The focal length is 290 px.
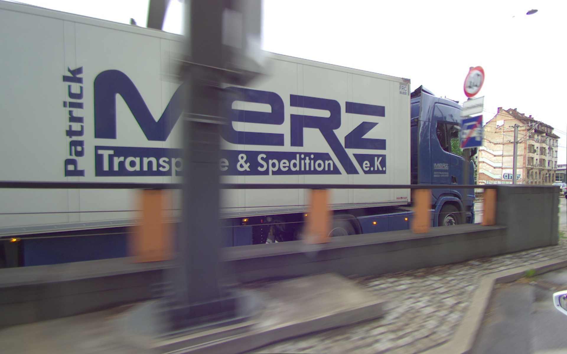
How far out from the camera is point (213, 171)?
2262 millimetres

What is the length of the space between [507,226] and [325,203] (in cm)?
429

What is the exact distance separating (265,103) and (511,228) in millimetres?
5263

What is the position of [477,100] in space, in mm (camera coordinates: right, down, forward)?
(3683, -1448, 5590)

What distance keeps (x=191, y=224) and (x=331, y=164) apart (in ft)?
9.50

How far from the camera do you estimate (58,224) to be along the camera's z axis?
391 centimetres

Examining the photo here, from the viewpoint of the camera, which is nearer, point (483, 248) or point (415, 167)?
point (483, 248)

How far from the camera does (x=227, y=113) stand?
2.29 m

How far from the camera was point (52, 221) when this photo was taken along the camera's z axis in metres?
3.83

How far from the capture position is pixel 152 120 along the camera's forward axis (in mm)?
4386

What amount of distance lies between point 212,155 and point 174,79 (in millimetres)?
627

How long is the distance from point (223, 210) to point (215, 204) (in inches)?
3.6

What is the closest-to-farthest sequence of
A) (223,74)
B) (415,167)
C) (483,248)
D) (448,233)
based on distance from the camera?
(223,74), (448,233), (483,248), (415,167)

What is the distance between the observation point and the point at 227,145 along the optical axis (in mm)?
2310

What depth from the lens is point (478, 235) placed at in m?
5.25

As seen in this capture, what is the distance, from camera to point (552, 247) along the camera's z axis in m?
5.93

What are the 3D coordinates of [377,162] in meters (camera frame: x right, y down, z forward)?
(2.04, -0.36, 6.47)

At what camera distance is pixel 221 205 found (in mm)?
2277

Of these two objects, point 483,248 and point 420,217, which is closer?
point 420,217

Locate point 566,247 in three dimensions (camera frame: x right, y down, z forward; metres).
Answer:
(5.79, 1.37, 5.99)

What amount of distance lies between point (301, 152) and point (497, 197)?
390cm

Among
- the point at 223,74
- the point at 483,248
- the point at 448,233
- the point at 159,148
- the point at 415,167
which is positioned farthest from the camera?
the point at 415,167
